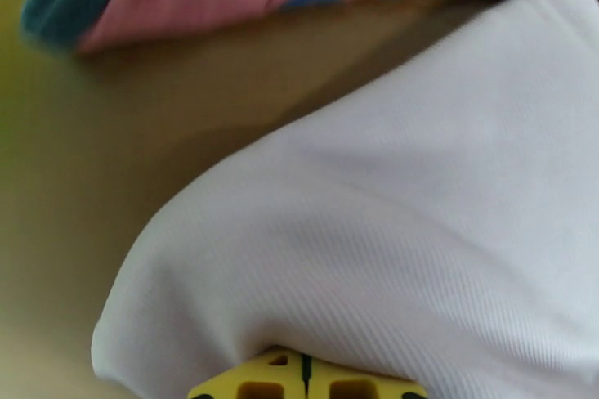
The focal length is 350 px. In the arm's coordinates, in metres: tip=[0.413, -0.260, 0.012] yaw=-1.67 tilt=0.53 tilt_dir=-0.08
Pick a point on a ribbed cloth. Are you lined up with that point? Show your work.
Ribbed cloth: at (445, 230)
Going straight down, the gripper lands at: (320, 343)
Gap right in the picture ≈ 0.034 m
Gap up in the picture ≈ 0.035 m
Picture right, in the arm's axes = (cos(yaw), sin(yaw)) = (cos(-1.67), sin(-1.67)) = (-0.099, -0.995)
Picture up, in the arm's axes = (-sin(yaw), cos(yaw)) = (0.995, -0.099)
Move = gap right * picture right + gap up * picture up = 0.034 * (-0.099, -0.995) + 0.035 * (0.995, -0.099) = (0.031, -0.037) m
Goal = tip + move = (0.413, -0.260) + (0.031, -0.037) = (0.444, -0.297) m
Length of the move = sqrt(0.031^2 + (-0.037)^2) = 0.048 m
Lined up (within 0.02 m)? 0.048 >= 0.02, so no
